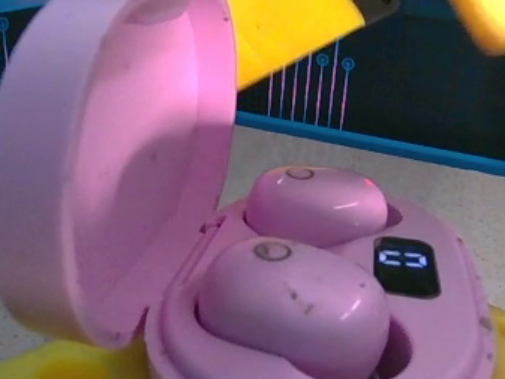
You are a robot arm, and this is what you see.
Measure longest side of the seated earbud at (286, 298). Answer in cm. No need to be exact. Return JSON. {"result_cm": 2}
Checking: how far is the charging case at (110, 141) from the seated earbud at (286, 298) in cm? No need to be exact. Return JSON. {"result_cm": 3}
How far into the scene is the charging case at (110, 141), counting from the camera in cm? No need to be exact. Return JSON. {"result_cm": 7}
